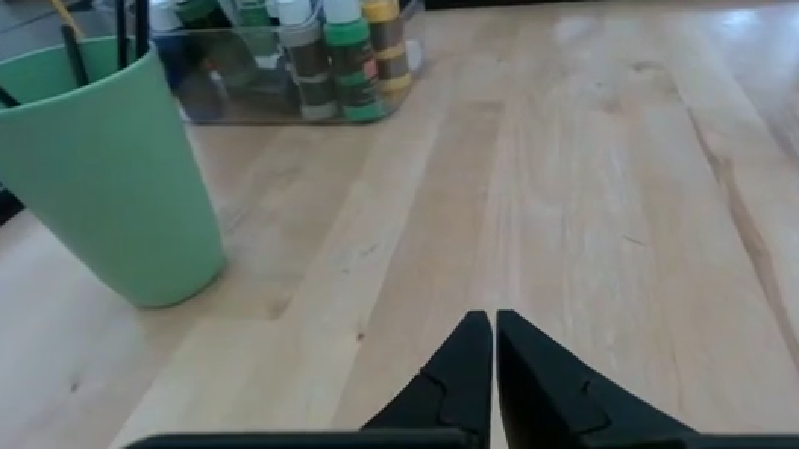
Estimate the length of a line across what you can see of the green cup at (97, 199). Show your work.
Actual size ~ 13.2 cm
Edges: (37, 50), (140, 306)
Size in pixels = sqrt((140 - 37)**2 + (306 - 50)**2) = 276 px
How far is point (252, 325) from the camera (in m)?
0.247
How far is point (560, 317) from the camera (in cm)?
23.0
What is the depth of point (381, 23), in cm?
38.7
